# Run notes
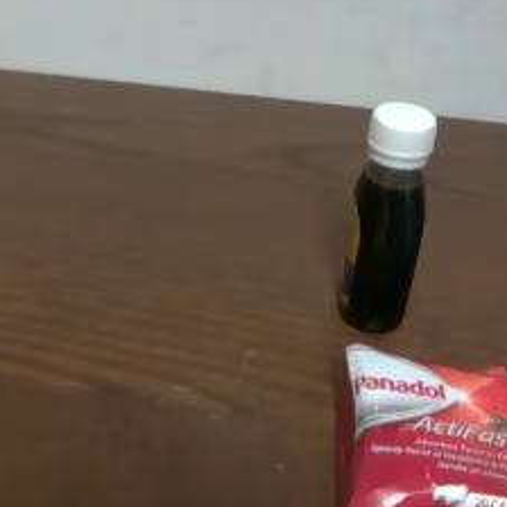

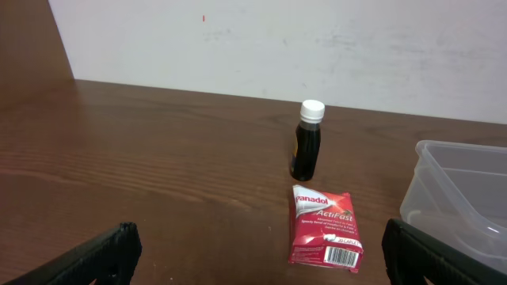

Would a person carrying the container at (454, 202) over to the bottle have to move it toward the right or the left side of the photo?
left

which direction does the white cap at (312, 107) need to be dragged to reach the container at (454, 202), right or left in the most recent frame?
right

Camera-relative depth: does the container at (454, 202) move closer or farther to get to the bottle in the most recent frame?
farther

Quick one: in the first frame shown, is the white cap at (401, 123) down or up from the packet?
up

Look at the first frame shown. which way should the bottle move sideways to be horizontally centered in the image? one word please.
left

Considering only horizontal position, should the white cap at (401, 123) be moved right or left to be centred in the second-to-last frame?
left

